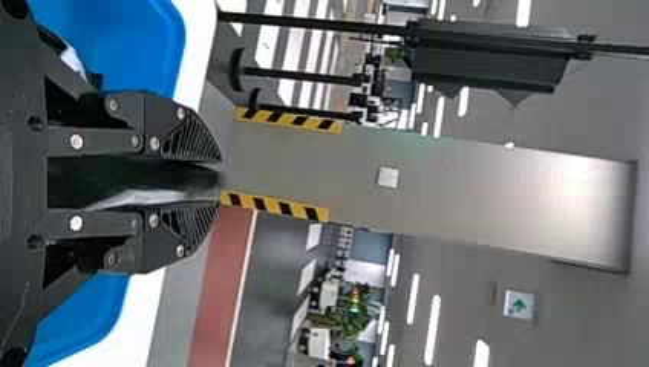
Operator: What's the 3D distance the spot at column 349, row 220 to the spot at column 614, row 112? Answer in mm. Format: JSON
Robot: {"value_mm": 2044}
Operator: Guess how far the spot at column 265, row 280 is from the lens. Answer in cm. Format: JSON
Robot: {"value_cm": 408.5}
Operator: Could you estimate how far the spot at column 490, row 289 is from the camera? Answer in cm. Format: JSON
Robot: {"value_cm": 384.8}
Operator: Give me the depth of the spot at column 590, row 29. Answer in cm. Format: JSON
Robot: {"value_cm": 280.3}
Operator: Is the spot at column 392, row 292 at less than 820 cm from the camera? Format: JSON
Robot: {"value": false}
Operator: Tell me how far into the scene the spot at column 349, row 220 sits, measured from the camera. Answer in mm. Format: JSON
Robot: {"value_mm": 2211}
